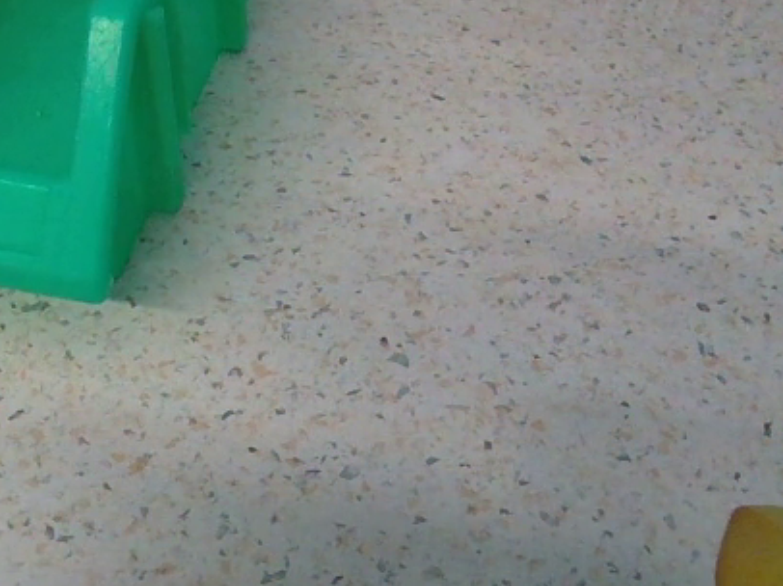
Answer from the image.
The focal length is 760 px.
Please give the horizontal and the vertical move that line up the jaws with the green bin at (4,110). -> I'd say 11.6 centimeters to the left and 0.7 centimeters up.
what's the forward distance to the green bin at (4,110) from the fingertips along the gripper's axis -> Roughly 18.9 centimeters ahead of the tips.
